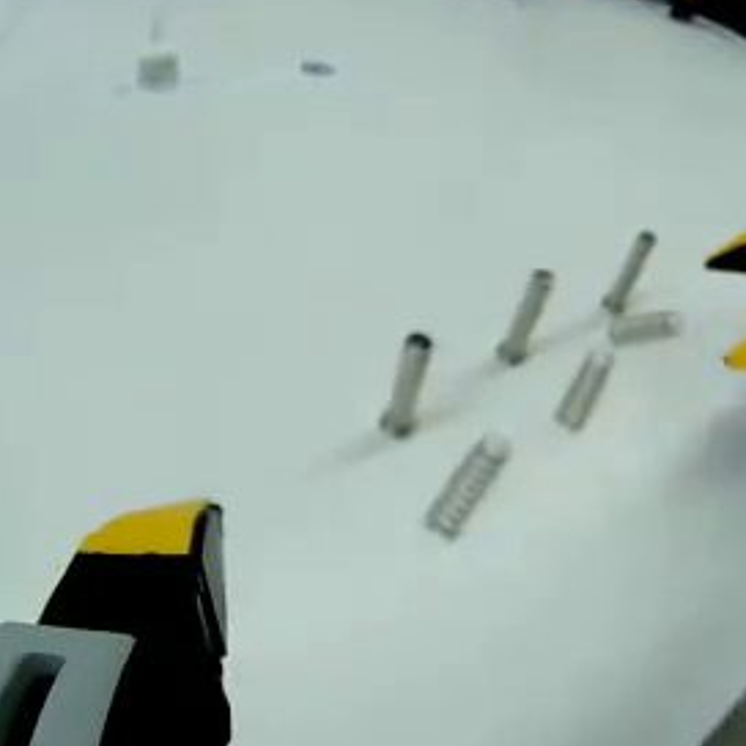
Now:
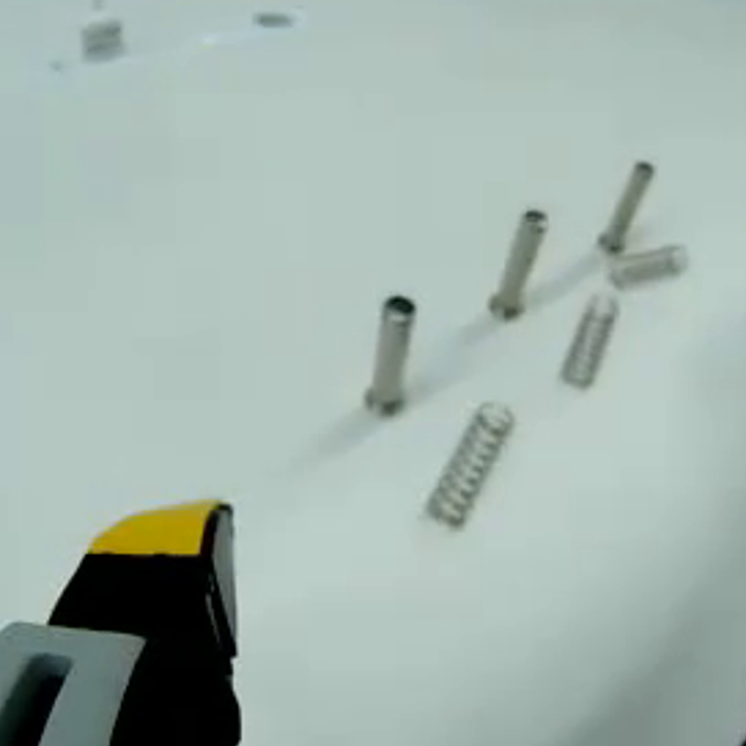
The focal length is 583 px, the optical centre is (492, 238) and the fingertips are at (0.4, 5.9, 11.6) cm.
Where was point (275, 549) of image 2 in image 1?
[289, 545]
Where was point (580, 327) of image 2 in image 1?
[577, 376]
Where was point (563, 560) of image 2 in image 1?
[546, 578]
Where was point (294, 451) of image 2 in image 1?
[311, 461]
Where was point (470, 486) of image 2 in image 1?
[466, 504]
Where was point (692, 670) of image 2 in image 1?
[675, 694]
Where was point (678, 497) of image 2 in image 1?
[657, 532]
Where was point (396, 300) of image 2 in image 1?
[416, 336]
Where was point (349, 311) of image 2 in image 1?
[371, 344]
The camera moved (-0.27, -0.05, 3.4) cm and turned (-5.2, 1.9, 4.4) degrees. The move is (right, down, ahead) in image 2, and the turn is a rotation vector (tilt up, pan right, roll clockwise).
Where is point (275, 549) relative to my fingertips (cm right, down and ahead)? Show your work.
Match in image 1: (289, 545)
Lens distortion: noticeable, but triangulation still works here
With the camera's turn undone = (289, 545) rotated by (5.2, -1.9, -4.4) degrees = (298, 498)
Disparity in y = 498 − 549 = -51 px
Pixels from centre = 498 − 238 = 260 px
Depth = (focal length × move down − pixels from centre × move ahead) / disparity = (583 × (-0.05) − 260 × 3.4) / (-51) = (-29.15 − 884) / (-51) = -913.15 / (-51) = 17.9 cm
Right of the camera ≈ -7.9 cm
Down from the camera ≈ 11.3 cm
From the fingertips = (right, down, depth) − fingertips = (-7.9, 11.3, 17.9) − (0.4, 5.9, 11.6) = (-8.3, 5.4, 6.3) cm
Would closing now pinch that exact spot? no
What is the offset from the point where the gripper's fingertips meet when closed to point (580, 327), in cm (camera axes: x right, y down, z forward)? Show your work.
Match in image 1: (577, 376)
Lens distortion: too large to triangulate
Estimated depth ≈ 28.0 cm
Right of the camera = (x − centre x) × depth / focal length = (580 − 492) × 28.0 / 583 = 4.2 cm
Down from the camera = (y − centre y) × depth / focal length = (327 − 238) × 28.0 / 583 = 4.3 cm
From the fingertips = (right, down, depth) − fingertips = (4.2, 4.3, 28.0) − (0.4, 5.9, 11.6) = (3.8, -1.6, 16.4) cm
Would closing now pinch that exact spot? no
